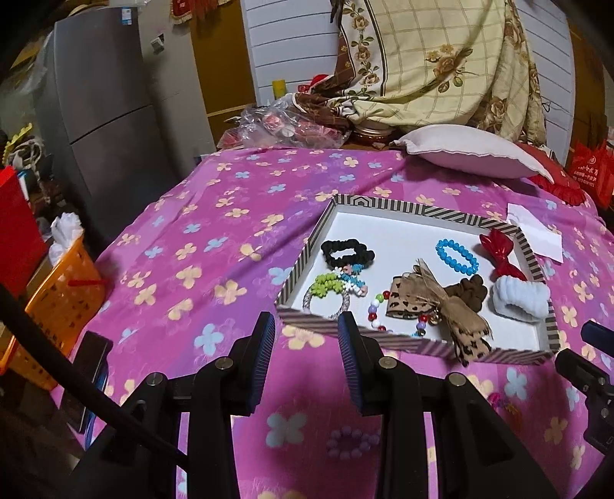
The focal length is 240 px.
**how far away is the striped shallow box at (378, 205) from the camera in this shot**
35.9cm.

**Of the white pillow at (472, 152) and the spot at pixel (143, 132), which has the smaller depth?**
The white pillow at (472, 152).

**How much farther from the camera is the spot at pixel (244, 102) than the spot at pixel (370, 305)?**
77.4cm.

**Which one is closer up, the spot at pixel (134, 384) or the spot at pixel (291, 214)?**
The spot at pixel (134, 384).

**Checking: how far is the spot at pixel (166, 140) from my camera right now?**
126.1cm.

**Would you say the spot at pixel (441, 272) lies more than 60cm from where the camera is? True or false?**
False.

